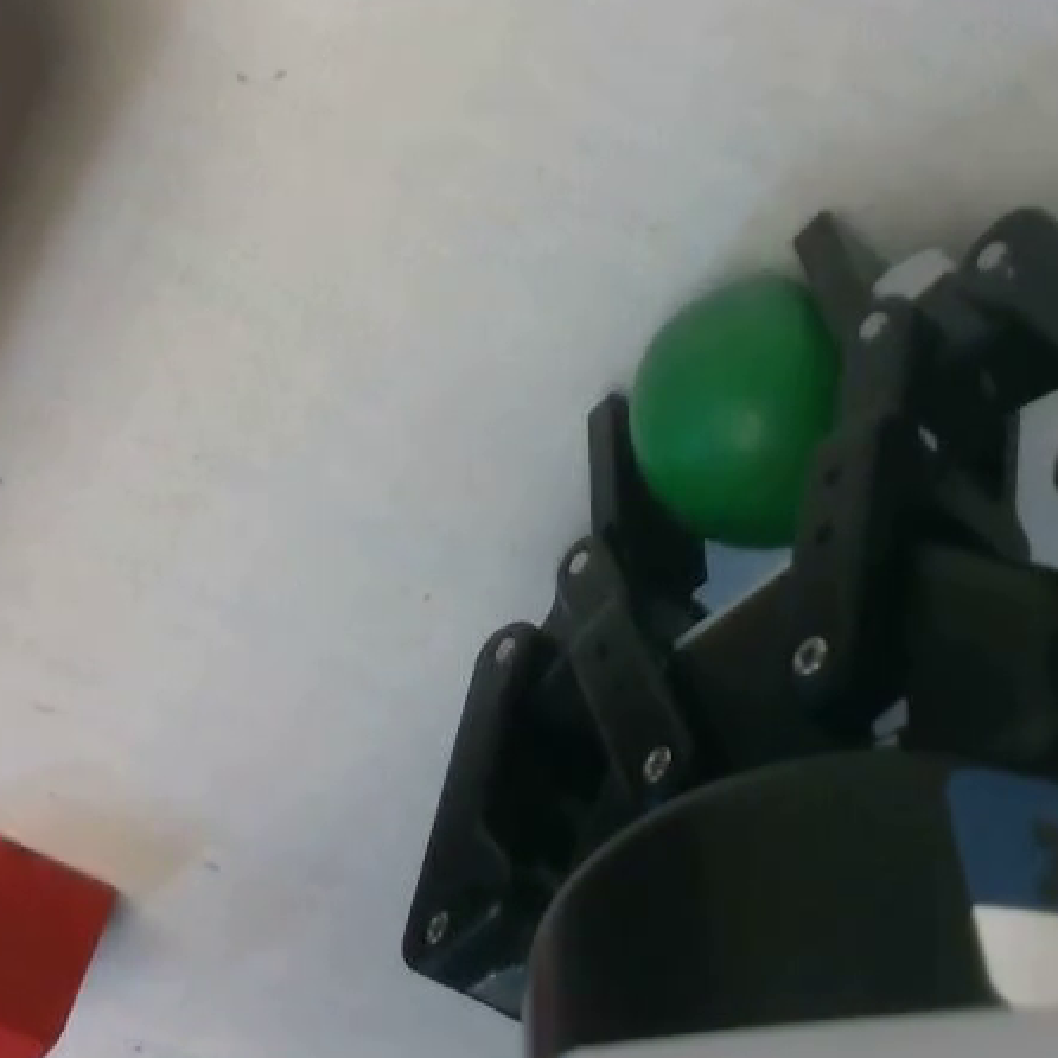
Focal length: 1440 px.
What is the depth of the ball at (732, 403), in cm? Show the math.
Actual size ≈ 4.7 cm
Endpoints: (690, 531), (775, 274)
Size in the image = sqrt((775 - 690)^2 + (531 - 274)^2) = 271 px
Depth = focal length * actual size / size in the image = 1440 * 4.7 / 271 = 25.0 cm
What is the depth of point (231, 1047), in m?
0.461
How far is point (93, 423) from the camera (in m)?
0.287
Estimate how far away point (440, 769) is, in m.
0.356
